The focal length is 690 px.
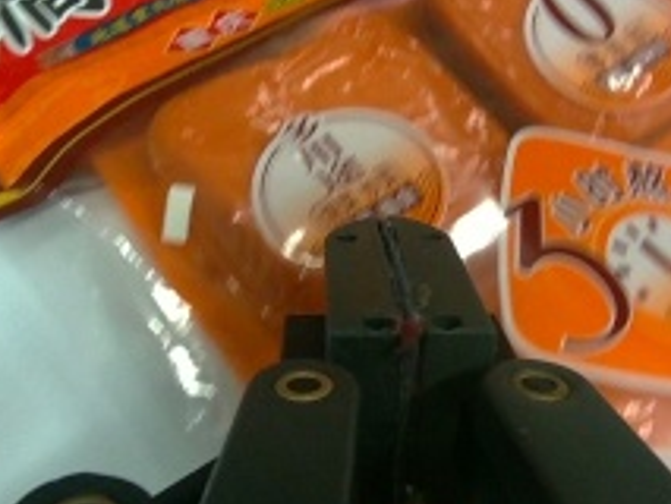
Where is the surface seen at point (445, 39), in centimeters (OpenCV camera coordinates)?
(2.3, -4.4, 14.1)

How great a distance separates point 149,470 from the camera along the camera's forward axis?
121mm

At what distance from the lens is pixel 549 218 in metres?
0.11

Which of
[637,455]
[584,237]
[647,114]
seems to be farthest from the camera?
[647,114]

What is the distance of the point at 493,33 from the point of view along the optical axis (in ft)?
0.47

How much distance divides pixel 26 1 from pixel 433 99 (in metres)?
0.09

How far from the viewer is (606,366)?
0.10 metres

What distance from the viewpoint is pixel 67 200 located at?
144 millimetres

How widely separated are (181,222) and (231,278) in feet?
0.05

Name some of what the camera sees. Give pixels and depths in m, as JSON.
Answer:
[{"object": "bag", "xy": [596, 193], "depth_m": 0.113}]

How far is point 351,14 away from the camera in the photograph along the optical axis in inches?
5.77

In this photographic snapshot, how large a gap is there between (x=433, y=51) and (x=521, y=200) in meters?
0.04

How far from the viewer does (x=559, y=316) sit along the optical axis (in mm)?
101

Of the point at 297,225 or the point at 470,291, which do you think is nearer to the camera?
the point at 470,291

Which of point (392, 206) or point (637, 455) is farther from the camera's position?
point (392, 206)

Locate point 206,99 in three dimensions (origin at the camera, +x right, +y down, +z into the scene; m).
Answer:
(-0.024, -0.028, 0.125)

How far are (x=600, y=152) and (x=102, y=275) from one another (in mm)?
97

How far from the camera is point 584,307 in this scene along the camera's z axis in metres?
0.10
